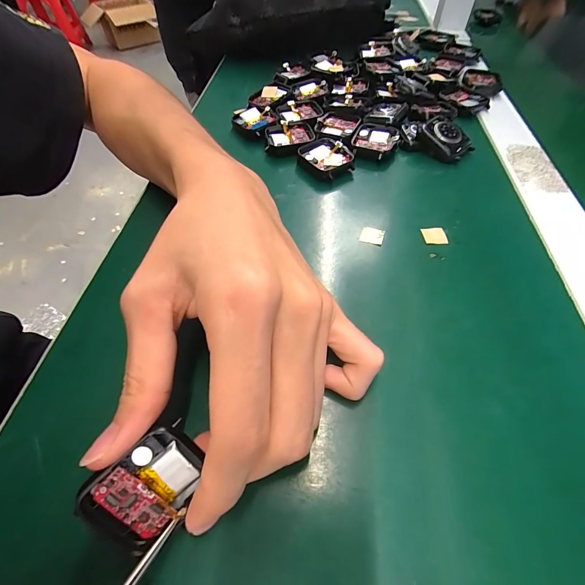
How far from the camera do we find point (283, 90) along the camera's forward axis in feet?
1.093

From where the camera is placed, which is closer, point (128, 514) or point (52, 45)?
point (128, 514)

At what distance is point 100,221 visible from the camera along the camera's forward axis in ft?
4.530

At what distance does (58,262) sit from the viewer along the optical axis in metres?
1.221

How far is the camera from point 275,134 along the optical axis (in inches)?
11.43

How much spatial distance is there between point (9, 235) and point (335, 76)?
61.61 inches

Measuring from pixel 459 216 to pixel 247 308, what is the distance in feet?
0.643

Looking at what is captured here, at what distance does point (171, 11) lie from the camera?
0.830 meters

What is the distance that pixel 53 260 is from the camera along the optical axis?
1230mm

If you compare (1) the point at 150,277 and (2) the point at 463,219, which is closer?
(1) the point at 150,277

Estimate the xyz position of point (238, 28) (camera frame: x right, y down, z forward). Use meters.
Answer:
(-0.067, -0.330, 0.388)

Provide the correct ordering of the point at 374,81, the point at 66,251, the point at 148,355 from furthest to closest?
the point at 66,251, the point at 374,81, the point at 148,355

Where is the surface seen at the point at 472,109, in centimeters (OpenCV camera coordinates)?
(17.7, -17.9, 30.5)

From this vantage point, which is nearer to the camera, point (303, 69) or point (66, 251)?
point (303, 69)

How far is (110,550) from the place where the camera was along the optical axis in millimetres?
133

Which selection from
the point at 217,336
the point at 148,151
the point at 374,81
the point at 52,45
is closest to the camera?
the point at 217,336

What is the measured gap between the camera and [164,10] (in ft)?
2.787

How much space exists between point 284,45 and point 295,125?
186 millimetres

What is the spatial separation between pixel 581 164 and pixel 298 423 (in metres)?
1.610

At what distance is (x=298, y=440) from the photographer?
11.2cm

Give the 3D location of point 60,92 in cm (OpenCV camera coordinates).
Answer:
(-18.3, -15.8, 24.6)

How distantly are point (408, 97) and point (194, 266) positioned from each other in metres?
0.303

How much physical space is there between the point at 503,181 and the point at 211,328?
26.3 centimetres
